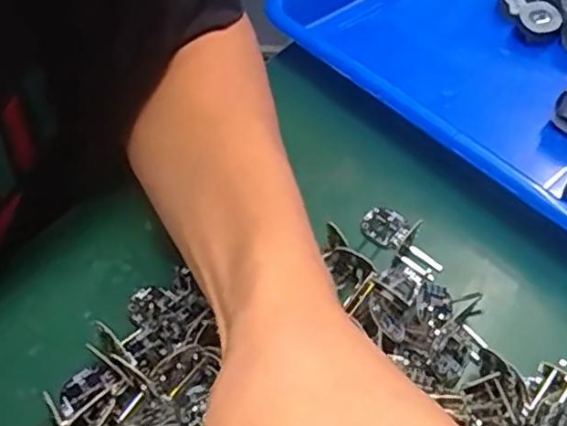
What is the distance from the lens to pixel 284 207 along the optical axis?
23.5 cm

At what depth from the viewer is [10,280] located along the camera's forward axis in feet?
1.028

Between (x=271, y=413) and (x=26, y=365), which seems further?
(x=26, y=365)

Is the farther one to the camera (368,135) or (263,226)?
(368,135)

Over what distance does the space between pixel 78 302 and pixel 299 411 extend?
0.178m

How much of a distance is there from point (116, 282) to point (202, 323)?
61 mm

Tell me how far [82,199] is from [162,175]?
0.068 m

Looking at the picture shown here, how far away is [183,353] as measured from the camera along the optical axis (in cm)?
27.2

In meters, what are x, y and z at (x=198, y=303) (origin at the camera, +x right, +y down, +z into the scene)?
(-0.036, 0.039, 0.287)

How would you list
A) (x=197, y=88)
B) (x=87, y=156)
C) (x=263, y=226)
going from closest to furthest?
(x=263, y=226)
(x=197, y=88)
(x=87, y=156)

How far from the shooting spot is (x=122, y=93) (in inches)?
12.13

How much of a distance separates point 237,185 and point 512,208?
0.178 metres

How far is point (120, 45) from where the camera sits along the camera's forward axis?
280 mm

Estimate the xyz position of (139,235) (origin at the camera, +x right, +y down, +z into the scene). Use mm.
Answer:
(-72, 11, 334)

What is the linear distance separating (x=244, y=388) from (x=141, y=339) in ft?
0.443

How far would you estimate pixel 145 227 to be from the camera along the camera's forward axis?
1.108 feet

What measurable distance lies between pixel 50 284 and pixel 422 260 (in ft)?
0.581

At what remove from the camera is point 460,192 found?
36.2cm

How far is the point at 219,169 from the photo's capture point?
10.18 inches

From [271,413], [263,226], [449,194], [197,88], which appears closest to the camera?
[271,413]

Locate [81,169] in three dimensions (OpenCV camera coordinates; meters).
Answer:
(-0.098, -0.021, 0.327)

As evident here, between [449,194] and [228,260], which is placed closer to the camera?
[228,260]

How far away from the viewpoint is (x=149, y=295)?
308 mm
